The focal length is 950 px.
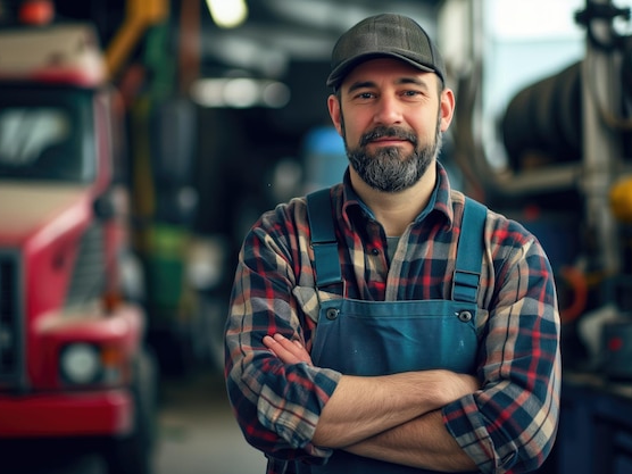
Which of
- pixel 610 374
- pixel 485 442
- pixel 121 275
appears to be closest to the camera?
pixel 485 442

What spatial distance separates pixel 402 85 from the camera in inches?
72.8

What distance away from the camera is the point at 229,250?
45.9 feet

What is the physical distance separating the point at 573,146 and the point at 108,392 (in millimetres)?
2494

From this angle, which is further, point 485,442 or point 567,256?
point 567,256

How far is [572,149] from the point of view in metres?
4.29

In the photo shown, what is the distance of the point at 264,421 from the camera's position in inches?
72.8

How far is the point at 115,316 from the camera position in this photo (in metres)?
4.97

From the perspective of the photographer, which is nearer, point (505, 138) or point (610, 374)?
point (610, 374)

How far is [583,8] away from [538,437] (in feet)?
7.09

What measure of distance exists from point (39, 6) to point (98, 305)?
188cm

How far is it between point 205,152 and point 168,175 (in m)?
8.34

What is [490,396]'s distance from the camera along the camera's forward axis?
1.84m

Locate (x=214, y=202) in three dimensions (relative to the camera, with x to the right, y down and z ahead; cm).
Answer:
(-154, -52, 1434)

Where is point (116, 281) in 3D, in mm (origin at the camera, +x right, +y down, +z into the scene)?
(-1189, 264, 5641)

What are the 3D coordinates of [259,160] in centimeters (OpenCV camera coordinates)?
(-103, -139, 1733)

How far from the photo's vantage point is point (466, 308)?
1879 mm

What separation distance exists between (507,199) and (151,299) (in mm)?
4213

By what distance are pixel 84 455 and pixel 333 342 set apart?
3.39 m

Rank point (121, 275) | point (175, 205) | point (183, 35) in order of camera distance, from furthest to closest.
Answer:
1. point (183, 35)
2. point (175, 205)
3. point (121, 275)

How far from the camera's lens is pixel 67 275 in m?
5.01

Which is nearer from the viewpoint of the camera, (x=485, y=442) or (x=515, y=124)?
(x=485, y=442)

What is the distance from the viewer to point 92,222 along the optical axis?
5234mm
